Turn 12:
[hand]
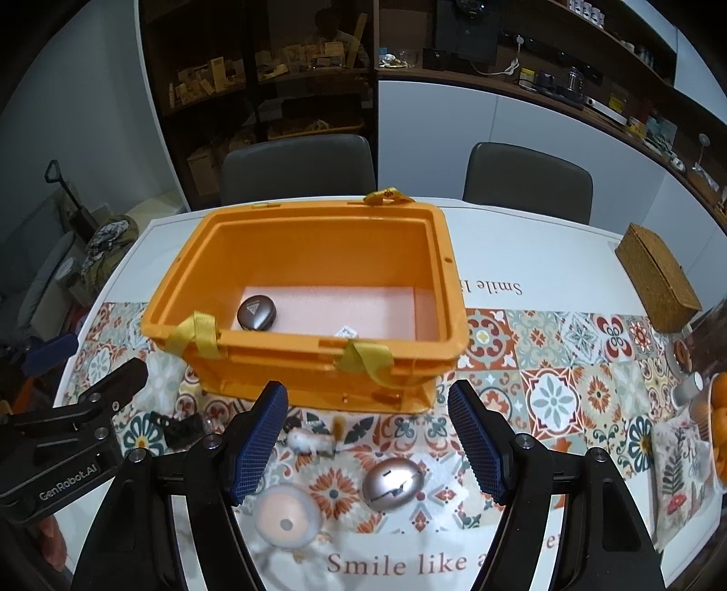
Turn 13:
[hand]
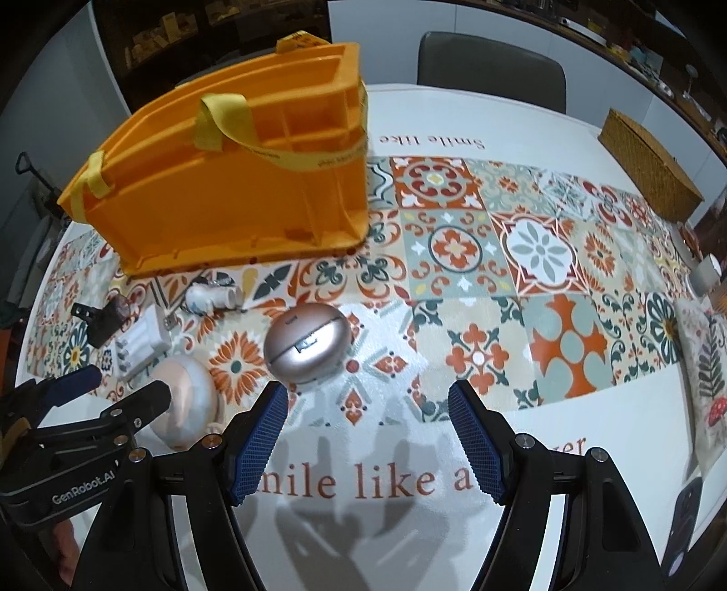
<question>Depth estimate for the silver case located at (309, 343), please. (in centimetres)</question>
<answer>17.3</answer>
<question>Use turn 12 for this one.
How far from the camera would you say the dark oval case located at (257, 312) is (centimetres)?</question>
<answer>34.5</answer>
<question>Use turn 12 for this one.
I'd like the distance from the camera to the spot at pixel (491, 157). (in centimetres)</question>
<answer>50.4</answer>
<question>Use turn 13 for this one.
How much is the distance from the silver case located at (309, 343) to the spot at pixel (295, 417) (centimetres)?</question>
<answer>5.6</answer>
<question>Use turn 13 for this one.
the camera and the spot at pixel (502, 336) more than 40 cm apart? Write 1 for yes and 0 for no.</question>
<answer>0</answer>
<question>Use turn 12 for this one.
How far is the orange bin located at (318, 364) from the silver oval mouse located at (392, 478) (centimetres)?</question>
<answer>13.5</answer>
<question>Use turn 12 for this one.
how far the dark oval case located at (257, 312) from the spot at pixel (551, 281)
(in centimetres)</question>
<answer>48.4</answer>
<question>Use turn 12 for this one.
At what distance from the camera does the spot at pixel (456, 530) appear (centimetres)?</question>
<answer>21.9</answer>
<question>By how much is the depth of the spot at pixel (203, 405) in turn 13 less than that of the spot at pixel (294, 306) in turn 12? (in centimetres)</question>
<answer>22.0</answer>
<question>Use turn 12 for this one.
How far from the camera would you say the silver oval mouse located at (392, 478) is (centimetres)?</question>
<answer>23.5</answer>
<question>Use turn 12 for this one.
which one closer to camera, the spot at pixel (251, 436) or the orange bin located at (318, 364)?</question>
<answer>spot at pixel (251, 436)</answer>
